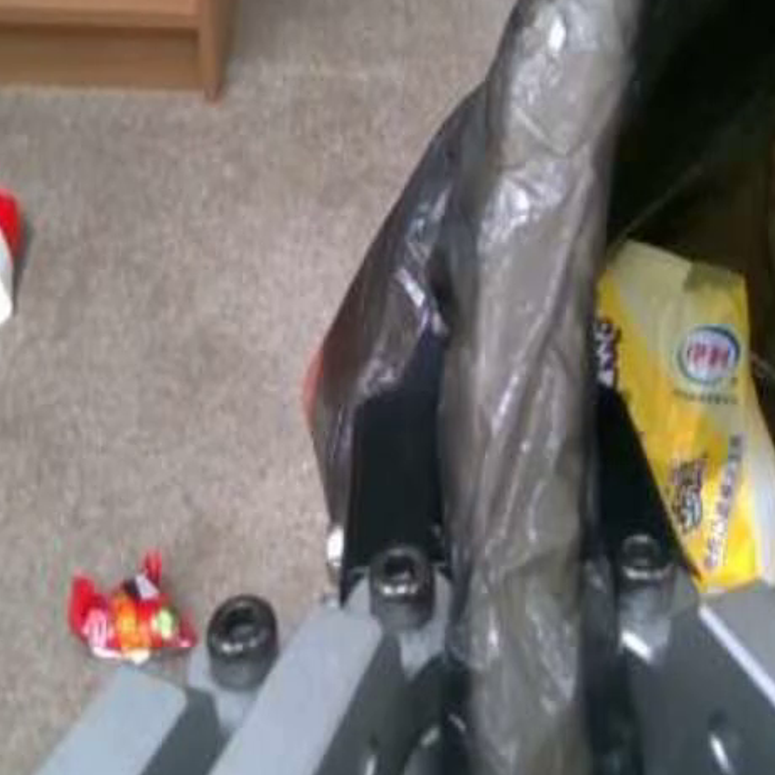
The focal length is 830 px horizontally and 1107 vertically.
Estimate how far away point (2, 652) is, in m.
0.427
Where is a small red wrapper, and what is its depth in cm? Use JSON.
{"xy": [128, 614], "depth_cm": 43.6}
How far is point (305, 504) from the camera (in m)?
0.491
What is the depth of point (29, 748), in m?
0.402
